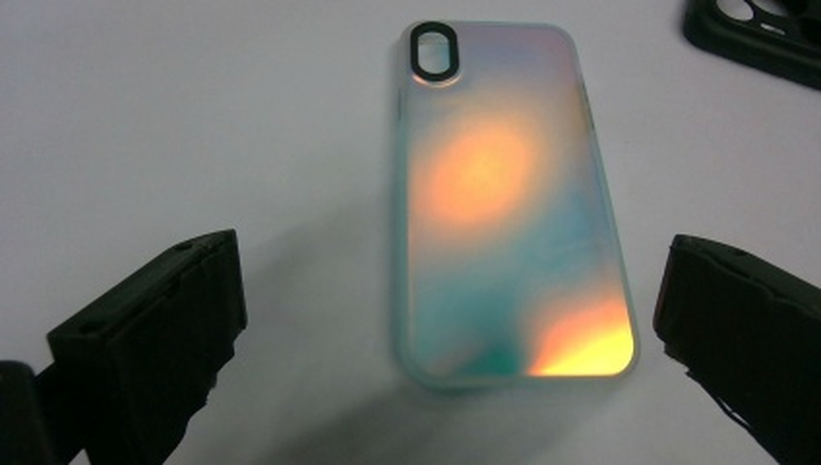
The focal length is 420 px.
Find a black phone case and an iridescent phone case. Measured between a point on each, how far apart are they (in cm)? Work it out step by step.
Black phone case: at (771, 43), depth ≈ 18.3 cm
Iridescent phone case: at (514, 301), depth ≈ 14.1 cm
Difference in the image plane ≈ 16.2 cm
Depth difference = 18.3 - 14.1 = 4.2 cm
Straight-line distance = sqrt(difference in the image plane^2 + depth difference^2) = sqrt(16.2^2 + 4.2^2) = 16.7 cm
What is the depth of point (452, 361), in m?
0.13
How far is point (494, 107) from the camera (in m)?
0.17
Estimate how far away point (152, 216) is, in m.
0.15
